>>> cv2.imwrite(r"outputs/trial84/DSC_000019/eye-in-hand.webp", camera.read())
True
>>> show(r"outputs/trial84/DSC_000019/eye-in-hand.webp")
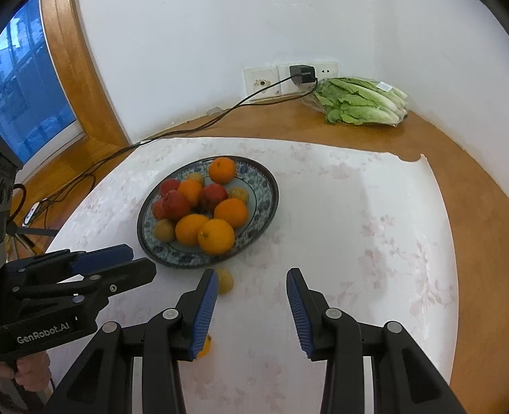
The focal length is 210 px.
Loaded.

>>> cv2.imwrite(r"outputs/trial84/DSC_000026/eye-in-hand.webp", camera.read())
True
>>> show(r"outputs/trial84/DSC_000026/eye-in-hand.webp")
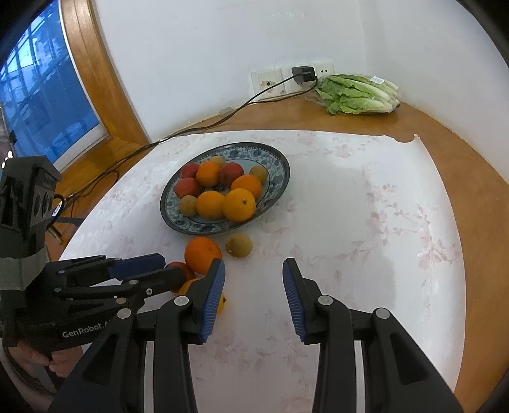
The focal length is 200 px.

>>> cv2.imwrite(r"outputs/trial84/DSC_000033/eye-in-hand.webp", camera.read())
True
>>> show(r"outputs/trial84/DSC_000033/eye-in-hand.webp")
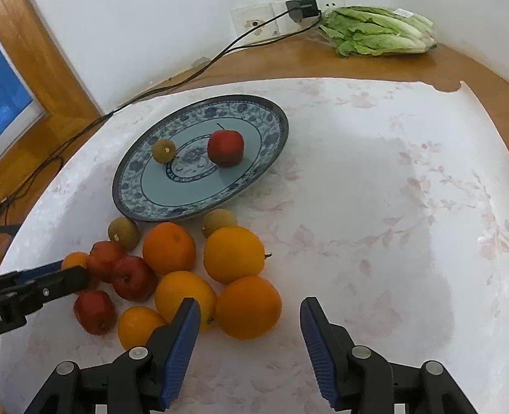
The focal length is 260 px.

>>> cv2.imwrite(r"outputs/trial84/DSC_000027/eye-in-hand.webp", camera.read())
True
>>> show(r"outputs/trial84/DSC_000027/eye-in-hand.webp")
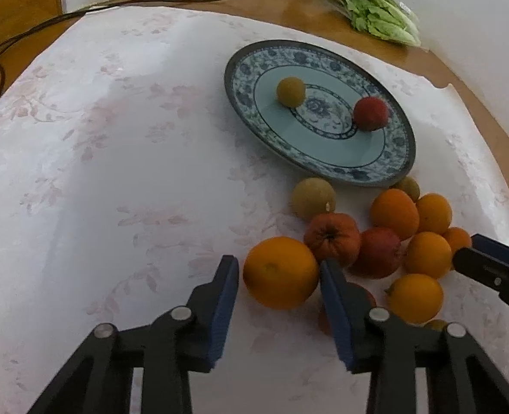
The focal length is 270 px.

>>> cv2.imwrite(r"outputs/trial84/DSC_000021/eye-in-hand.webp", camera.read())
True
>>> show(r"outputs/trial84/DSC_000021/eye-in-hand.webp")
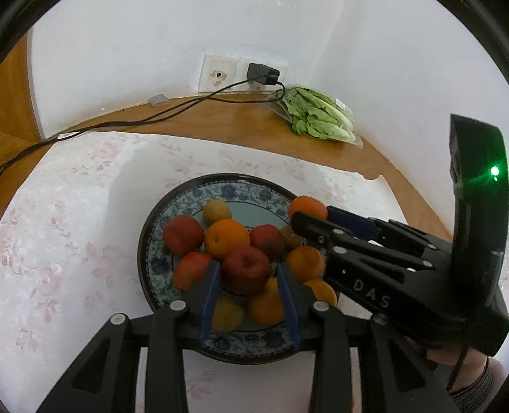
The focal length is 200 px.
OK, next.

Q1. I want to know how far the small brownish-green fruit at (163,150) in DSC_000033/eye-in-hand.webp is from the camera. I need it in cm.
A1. approx. 23.3 centimeters

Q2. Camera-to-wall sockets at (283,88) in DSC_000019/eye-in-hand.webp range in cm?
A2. approx. 49.7 centimeters

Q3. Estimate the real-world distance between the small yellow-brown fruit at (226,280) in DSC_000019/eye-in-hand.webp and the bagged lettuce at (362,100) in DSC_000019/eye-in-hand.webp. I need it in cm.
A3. approx. 41.2 centimeters

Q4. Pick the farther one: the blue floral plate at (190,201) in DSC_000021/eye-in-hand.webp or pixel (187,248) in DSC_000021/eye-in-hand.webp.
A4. the blue floral plate at (190,201) in DSC_000021/eye-in-hand.webp

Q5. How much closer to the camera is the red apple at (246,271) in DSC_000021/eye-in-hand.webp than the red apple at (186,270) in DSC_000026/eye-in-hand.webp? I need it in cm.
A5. 5.6 centimeters

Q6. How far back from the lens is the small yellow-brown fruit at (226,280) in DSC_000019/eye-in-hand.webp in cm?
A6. approx. 17.2 centimeters

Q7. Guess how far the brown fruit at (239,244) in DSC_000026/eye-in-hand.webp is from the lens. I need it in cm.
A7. approx. 17.8 centimeters

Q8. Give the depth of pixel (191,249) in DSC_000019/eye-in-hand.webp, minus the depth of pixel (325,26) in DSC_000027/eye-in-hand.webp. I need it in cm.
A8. -13.1 centimeters

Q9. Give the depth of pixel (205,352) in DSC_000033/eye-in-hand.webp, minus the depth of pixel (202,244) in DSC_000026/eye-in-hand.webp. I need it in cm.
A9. -4.1 centimeters

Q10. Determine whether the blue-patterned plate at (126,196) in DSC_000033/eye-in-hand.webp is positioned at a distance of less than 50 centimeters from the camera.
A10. yes

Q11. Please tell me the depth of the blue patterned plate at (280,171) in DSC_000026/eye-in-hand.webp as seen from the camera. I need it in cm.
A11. approx. 24.1 centimeters

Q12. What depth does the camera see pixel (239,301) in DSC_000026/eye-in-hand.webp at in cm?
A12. approx. 16.1 centimeters

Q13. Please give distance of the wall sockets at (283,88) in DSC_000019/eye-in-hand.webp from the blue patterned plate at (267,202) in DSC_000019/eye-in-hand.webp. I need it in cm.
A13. approx. 41.4 centimeters

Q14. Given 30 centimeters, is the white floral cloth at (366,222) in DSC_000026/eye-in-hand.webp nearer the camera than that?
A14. yes

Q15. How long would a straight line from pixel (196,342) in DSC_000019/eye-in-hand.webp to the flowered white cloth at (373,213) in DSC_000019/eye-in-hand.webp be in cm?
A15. approx. 22.1 centimeters

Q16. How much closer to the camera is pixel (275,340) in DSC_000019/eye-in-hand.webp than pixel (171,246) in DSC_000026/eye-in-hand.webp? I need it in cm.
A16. 7.0 centimeters

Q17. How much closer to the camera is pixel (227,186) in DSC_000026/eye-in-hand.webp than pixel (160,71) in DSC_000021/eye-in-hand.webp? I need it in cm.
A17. 4.8 centimeters

